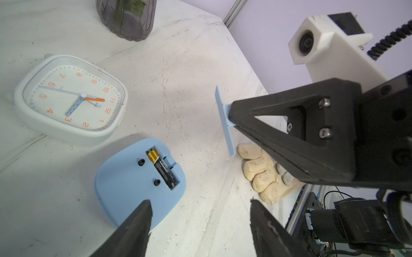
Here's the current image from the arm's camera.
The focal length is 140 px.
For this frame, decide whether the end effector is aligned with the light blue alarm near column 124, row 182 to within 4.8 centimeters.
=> Nope
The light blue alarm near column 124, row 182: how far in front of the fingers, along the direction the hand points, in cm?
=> Looks like 5 centimeters.
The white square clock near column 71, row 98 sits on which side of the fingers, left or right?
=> That's left.
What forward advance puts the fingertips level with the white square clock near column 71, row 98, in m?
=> Around 0.10 meters to go.
